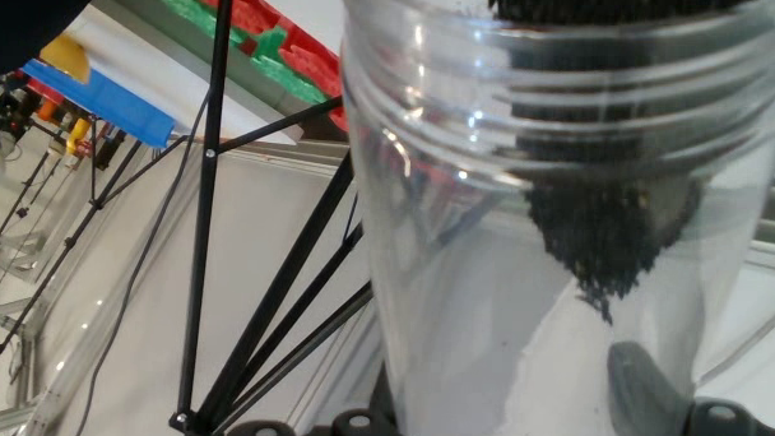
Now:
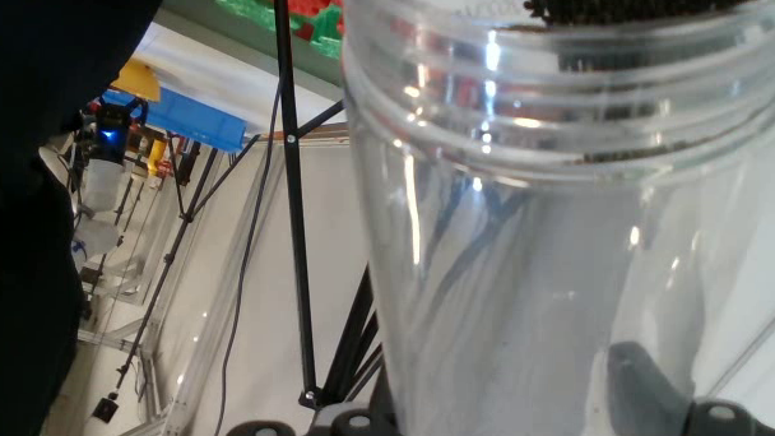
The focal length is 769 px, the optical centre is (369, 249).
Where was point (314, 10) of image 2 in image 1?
[258, 29]
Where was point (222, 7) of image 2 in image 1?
[166, 4]
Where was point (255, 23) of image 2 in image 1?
[197, 28]
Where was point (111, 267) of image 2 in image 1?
[9, 238]
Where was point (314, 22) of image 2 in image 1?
[258, 39]
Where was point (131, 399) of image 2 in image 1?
[3, 381]
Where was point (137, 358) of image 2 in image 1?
[17, 338]
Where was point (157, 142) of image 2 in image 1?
[81, 120]
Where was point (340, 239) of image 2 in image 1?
[250, 255]
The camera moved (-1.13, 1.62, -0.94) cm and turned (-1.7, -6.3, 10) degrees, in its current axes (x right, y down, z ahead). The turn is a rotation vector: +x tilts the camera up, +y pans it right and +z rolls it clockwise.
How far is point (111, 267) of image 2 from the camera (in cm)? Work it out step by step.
In image 1: (9, 238)
Lens distortion: small
With the camera's turn undone = (9, 238) rotated by (1.7, 6.3, -10) degrees = (109, 269)
Shift in x = 109 - 111 = -2 px, too small to triangulate
Estimated depth ~ 685.3 cm
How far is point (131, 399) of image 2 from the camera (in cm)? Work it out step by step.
In image 1: (3, 381)
Lens distortion: small
With the camera's turn undone = (3, 381) rotated by (1.7, 6.3, -10) degrees = (128, 404)
Shift in y = 404 - 399 = 5 px, too small to triangulate
Estimated depth ~ 482.6 cm
